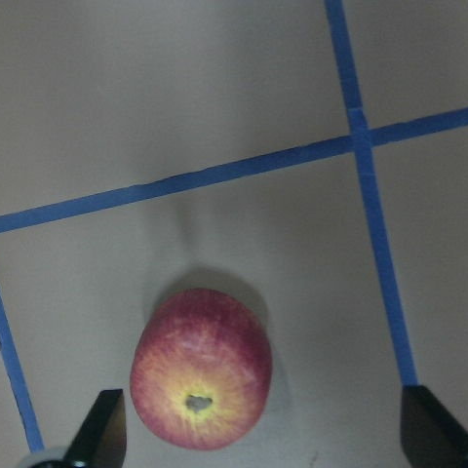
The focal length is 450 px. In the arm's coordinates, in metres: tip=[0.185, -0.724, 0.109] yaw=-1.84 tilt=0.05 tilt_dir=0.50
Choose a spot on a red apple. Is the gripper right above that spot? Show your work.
Red apple: pixel (201, 370)
Where the gripper would land: (255, 343)
Gap right in the picture ≈ -0.026 m
Gap up in the picture ≈ -0.010 m
Picture right, in the arm's axes = (cos(yaw), sin(yaw)) = (cos(-1.84), sin(-1.84)) = (-0.266, -0.964)
Picture up, in the arm's axes = (-sin(yaw), cos(yaw)) = (0.964, -0.266)
Move = gap right × picture right + gap up × picture up = -0.026 × (-0.266, -0.964) + (-0.010) × (0.964, -0.266) = (-0.003, 0.028) m
Target = tip + move = (0.185, -0.724) + (-0.003, 0.028) = (0.182, -0.696) m
Length of the move = √((-0.003)² + 0.028²) = 0.028 m
Lined up (within 0.02 m)? 0.028 ≥ 0.02, so no
